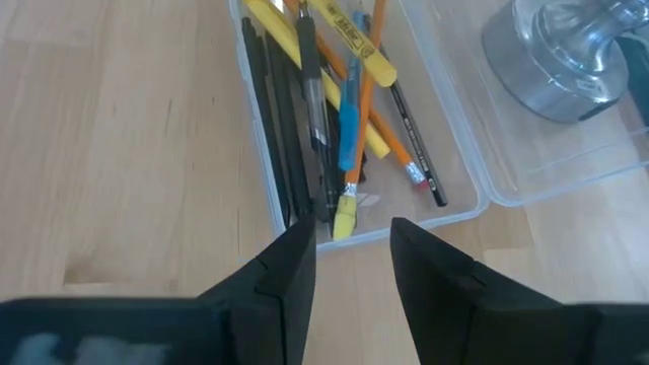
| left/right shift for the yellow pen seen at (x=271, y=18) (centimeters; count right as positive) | -4.6 |
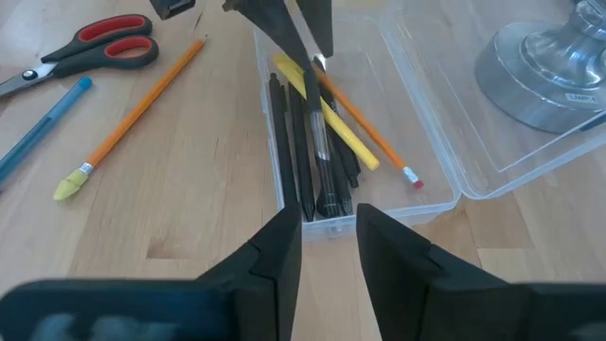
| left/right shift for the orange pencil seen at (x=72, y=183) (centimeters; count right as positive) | -17.6 |
